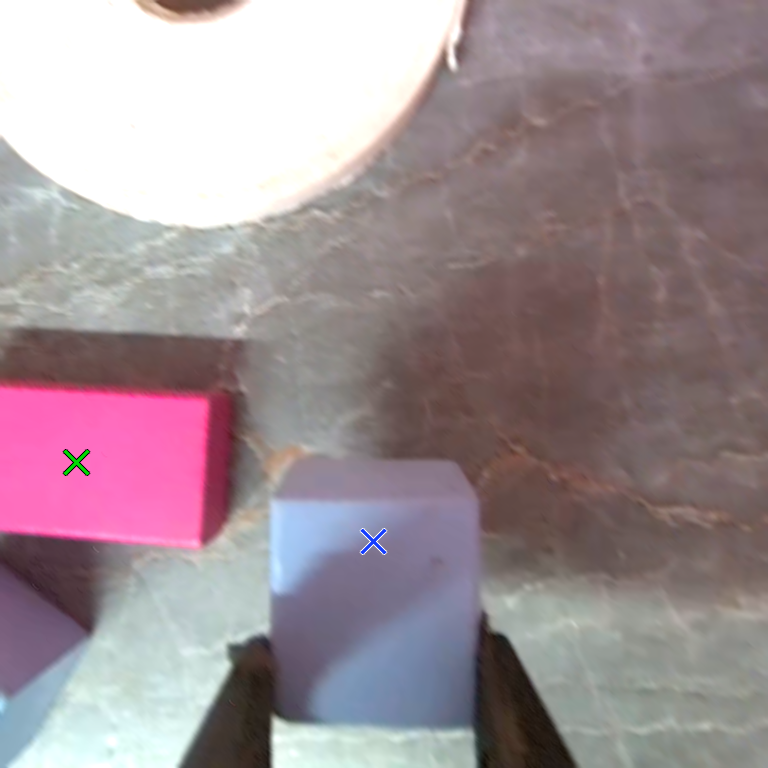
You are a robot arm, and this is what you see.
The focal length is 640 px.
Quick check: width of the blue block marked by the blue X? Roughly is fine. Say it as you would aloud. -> thirty millimetres
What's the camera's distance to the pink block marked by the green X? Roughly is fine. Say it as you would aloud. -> one hundred thirty millimetres
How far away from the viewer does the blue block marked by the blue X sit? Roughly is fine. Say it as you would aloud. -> ninety millimetres
